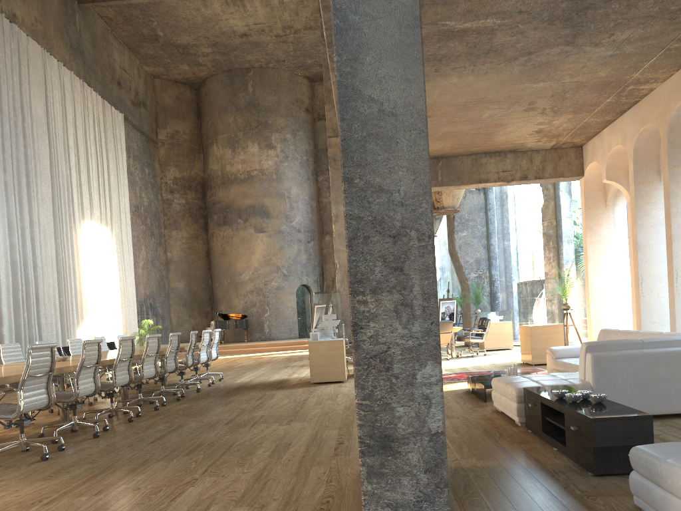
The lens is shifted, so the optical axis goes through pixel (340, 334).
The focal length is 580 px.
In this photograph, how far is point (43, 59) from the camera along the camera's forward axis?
1536 centimetres

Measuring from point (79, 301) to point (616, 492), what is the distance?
16080 mm

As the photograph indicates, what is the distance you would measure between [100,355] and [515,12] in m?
5.46

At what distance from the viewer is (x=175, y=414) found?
7410 millimetres

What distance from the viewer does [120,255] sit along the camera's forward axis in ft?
64.0

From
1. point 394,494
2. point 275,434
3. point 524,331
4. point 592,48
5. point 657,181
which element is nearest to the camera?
point 394,494

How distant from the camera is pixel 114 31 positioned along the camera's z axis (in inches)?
803

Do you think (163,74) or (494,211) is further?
(494,211)

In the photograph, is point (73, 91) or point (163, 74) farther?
point (163, 74)

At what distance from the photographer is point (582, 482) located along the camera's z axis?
3530mm

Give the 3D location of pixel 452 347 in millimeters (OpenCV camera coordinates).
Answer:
(2562, 299, 13362)

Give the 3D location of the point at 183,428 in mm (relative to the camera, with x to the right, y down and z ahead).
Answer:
(-1685, 1014, 6290)

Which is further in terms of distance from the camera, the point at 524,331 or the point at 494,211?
the point at 494,211

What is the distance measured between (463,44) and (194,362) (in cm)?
653

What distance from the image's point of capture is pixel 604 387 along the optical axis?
5210 millimetres

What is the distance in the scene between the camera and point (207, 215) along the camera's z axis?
85.4 ft

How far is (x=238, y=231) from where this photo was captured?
2428 cm

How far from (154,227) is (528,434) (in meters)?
21.2

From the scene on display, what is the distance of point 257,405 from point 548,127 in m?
6.19

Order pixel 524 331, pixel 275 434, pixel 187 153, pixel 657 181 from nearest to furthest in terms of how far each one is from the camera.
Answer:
pixel 275 434, pixel 657 181, pixel 524 331, pixel 187 153

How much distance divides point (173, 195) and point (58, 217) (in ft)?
31.1

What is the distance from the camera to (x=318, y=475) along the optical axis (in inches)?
160

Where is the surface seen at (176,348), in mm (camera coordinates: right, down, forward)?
(-2540, 213, 9054)
